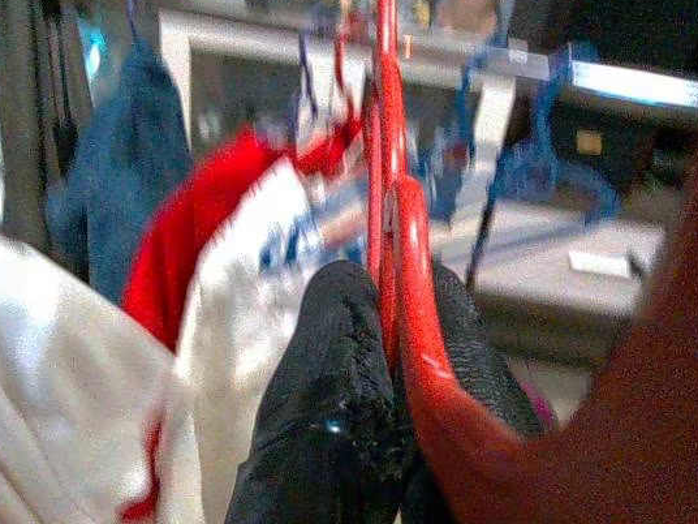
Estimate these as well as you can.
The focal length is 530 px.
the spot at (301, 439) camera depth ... 2.3 in
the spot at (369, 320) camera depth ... 2.9 in
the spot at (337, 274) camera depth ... 3.4 in
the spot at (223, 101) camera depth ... 40.1 in
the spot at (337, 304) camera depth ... 3.0 in
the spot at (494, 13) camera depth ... 44.3 in
